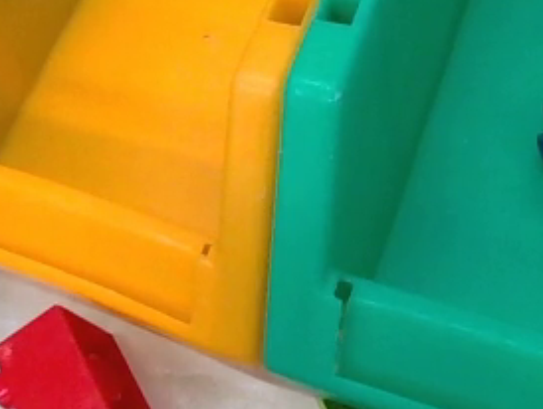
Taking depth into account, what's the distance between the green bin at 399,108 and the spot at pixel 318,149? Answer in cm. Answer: 4.5
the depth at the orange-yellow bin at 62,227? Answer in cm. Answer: 17.8
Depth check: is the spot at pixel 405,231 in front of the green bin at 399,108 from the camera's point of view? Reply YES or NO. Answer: NO
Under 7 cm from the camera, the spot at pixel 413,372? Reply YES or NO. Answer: NO
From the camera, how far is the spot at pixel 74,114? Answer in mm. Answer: 235
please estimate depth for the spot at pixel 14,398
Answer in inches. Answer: 7.0
